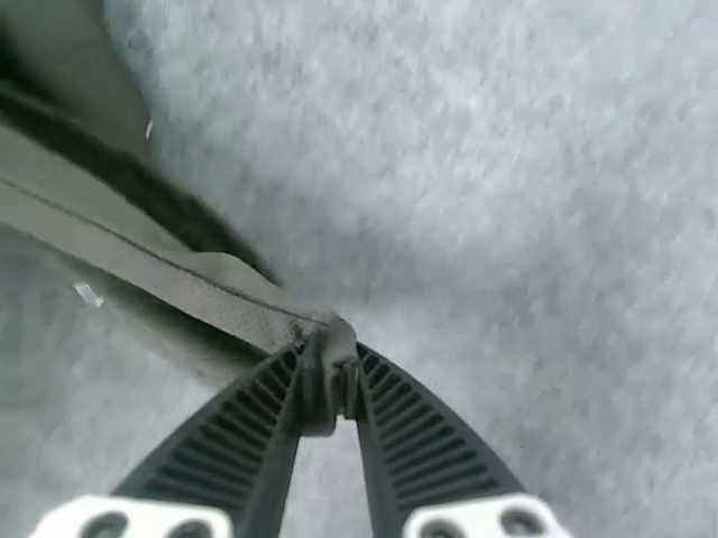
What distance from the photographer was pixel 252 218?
22.9 cm

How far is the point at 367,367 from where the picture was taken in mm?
125

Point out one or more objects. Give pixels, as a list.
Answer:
- olive shirt [147,263]

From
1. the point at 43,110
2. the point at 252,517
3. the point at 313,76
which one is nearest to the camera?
the point at 252,517

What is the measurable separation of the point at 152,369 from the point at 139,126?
0.107 metres

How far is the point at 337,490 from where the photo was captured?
0.252 meters

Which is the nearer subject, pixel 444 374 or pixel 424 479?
pixel 424 479

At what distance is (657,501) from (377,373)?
252mm

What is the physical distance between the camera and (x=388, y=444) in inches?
3.73

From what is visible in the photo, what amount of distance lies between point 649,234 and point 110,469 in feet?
0.941

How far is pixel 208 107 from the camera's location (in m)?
0.221

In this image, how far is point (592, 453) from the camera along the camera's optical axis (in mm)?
273

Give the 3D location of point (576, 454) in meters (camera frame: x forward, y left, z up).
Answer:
(0.271, -0.110, -0.099)

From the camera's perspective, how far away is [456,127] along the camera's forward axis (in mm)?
240

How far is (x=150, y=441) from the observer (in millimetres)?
234

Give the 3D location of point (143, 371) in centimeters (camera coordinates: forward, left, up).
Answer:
(23.0, 10.3, -4.6)

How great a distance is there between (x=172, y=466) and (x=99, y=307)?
16.6 centimetres

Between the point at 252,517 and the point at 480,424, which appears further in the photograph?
the point at 480,424
